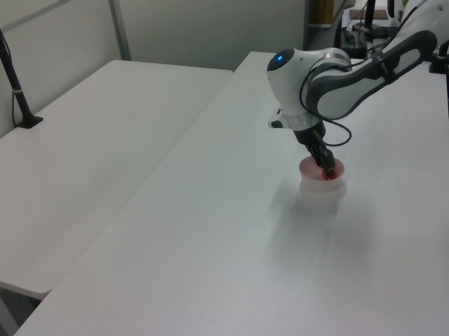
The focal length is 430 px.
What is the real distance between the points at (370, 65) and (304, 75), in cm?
15.9
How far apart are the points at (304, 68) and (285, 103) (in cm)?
8.8
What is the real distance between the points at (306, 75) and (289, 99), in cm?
6.3
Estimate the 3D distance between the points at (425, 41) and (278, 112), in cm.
36.4
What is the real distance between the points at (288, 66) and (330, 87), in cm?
11.4
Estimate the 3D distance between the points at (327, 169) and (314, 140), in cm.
8.5
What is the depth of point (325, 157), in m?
1.027
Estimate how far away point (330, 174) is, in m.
1.099
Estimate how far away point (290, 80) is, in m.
0.917
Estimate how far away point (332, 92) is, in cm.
83.2
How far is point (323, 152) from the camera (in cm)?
103.6
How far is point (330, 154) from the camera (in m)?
1.026
